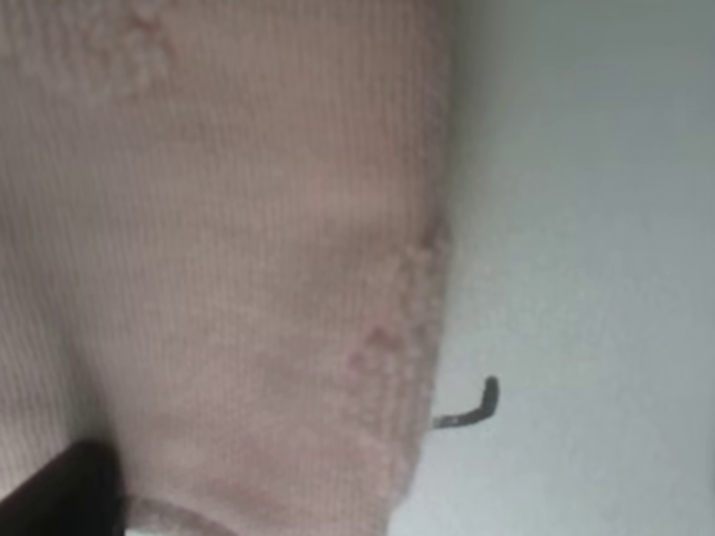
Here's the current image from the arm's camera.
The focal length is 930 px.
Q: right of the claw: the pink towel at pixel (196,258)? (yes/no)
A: no
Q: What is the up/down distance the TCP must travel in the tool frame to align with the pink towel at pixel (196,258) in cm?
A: up 3.3 centimetres
